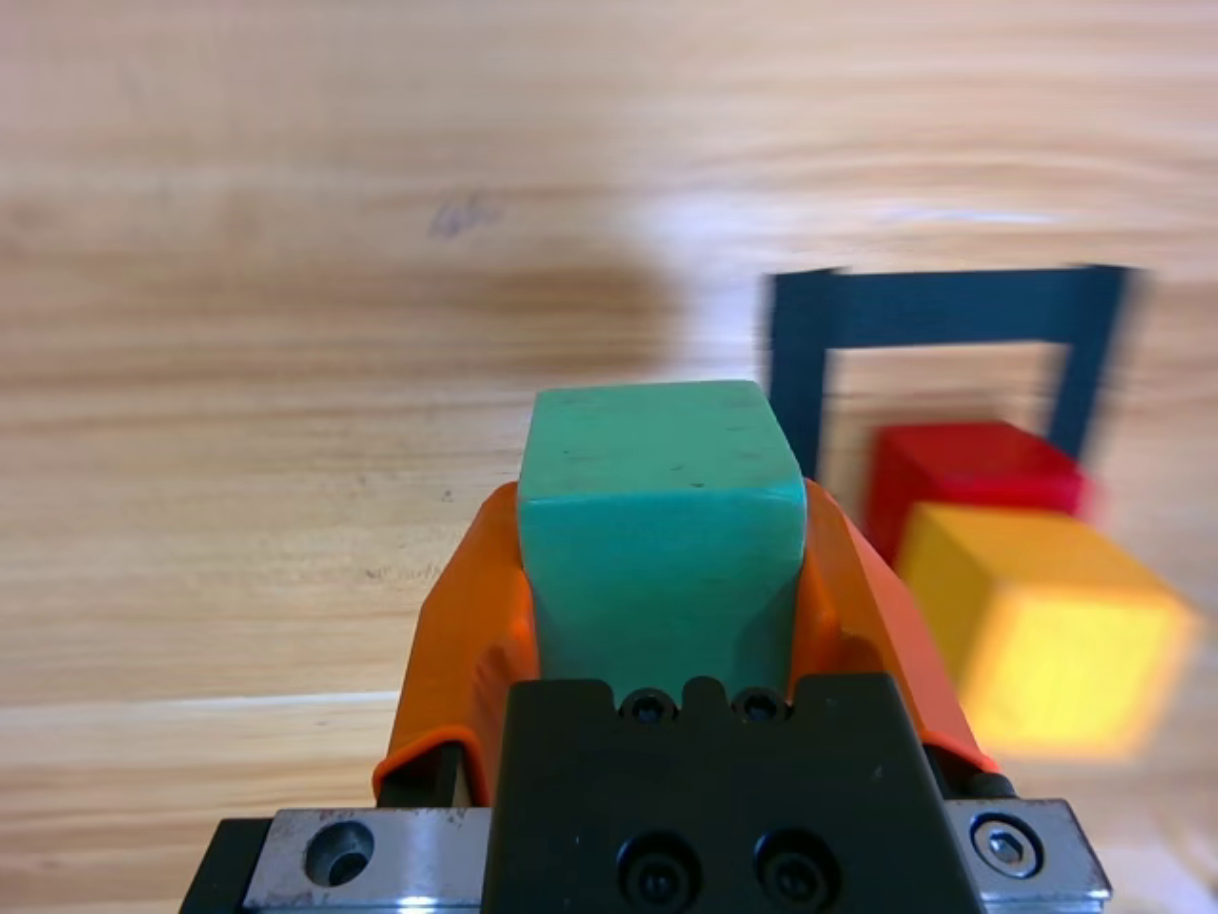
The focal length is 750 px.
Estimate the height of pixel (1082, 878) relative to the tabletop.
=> 15.3 cm
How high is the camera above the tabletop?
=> 19.5 cm
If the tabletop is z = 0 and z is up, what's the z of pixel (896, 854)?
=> 15.4 cm
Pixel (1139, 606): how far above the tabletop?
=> 8.0 cm
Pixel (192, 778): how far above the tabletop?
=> 0.0 cm
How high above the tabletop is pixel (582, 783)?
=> 14.3 cm
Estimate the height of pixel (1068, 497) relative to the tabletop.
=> 4.1 cm
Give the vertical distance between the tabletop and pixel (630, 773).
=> 14.2 cm
